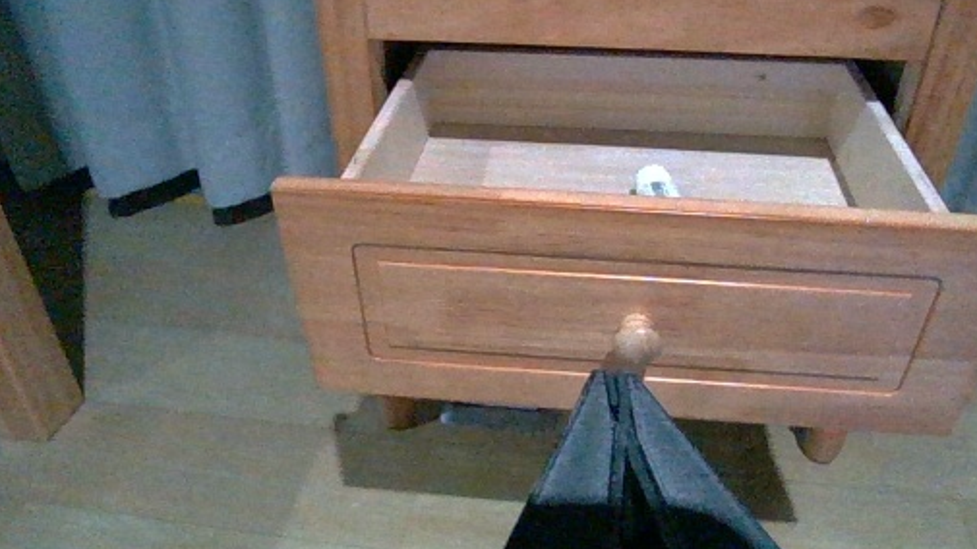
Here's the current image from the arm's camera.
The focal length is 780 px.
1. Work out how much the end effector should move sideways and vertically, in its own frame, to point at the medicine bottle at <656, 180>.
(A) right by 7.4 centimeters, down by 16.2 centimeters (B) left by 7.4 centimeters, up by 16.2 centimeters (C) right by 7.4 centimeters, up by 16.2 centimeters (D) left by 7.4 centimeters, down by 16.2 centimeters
(A)
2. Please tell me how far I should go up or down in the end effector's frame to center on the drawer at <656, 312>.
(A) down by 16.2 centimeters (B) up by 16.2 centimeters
(A)
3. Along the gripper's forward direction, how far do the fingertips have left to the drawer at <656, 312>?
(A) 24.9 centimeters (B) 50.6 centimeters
(A)
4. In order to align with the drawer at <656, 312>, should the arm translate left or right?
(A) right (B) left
(A)
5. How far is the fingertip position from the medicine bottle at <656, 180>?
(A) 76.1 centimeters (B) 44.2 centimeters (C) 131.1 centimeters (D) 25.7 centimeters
(B)
